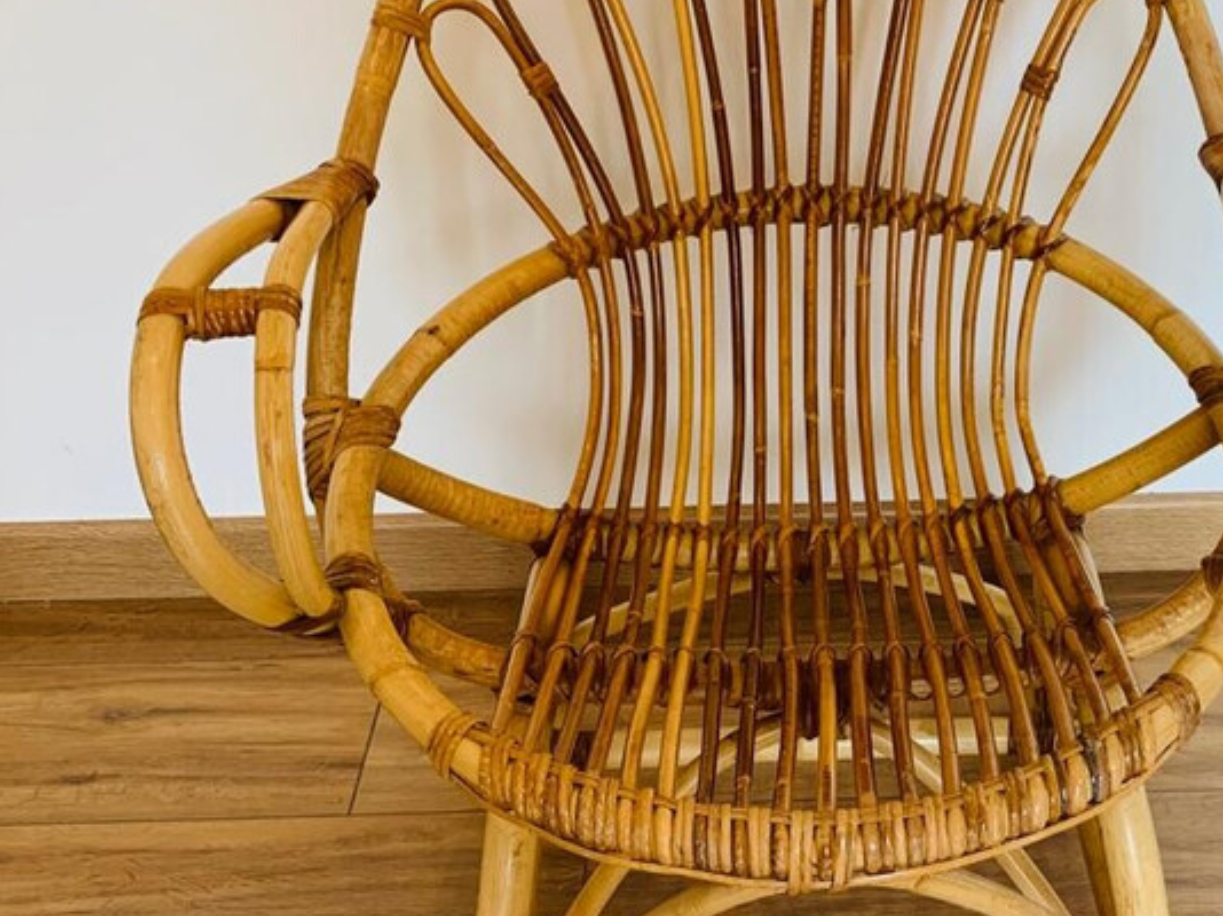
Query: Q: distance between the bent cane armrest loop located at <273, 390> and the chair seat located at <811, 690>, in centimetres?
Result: 30.7 centimetres.
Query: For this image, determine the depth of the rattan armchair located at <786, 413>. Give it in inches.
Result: 57.1 inches.
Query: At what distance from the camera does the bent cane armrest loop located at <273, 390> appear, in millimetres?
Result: 1210 millimetres.
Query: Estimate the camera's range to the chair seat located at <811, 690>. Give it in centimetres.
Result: 129.6 centimetres.
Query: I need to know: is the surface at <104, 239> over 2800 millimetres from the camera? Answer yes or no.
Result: No.
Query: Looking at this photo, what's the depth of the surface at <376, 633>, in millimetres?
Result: 1266 millimetres.
